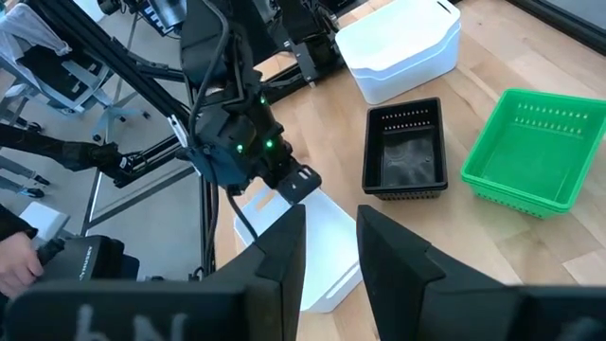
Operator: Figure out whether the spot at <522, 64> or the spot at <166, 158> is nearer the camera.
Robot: spot at <522, 64>
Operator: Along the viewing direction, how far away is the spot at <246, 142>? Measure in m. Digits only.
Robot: 0.345
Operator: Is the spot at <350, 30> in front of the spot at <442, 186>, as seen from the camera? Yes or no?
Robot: No
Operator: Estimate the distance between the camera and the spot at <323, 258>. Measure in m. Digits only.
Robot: 0.465
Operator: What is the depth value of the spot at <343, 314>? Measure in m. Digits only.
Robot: 0.424
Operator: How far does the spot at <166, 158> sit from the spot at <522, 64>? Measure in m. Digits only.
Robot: 0.810
